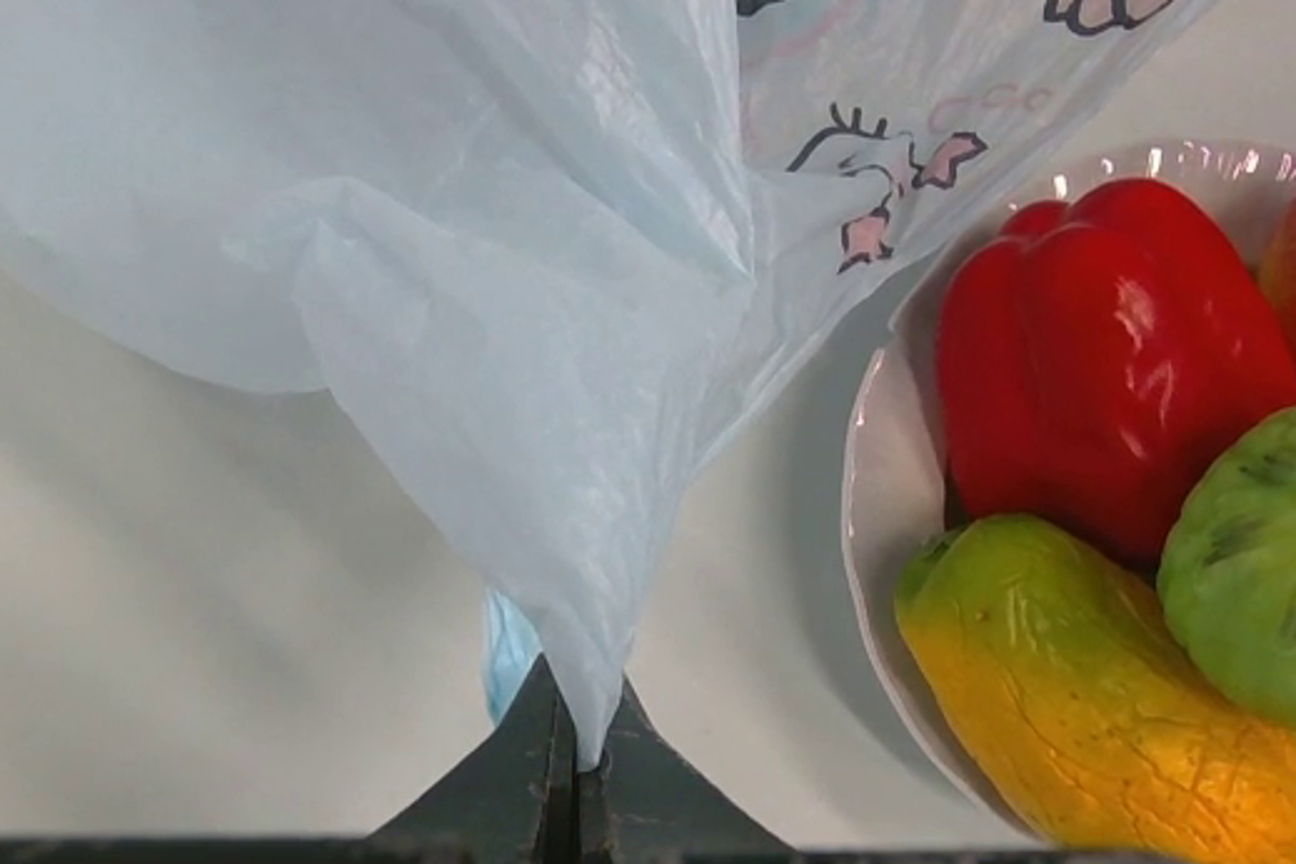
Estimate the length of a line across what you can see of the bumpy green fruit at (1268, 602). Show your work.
Actual size ~ 6.0 cm
Opposite edges: (1268, 418), (1268, 717)
Size in pixels = 717 - 418 = 299 px
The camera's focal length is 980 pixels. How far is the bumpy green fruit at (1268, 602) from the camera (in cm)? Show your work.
Depth = focal length * actual size / size in pixels = 980 * 6.0 / 299 = 19.7 cm
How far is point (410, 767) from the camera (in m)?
0.288
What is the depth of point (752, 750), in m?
0.296
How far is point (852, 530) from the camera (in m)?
0.260
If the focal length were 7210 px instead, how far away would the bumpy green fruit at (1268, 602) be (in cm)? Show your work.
Depth = focal length * actual size / size in pixels = 7210 * 6.0 / 299 = 144.7 cm
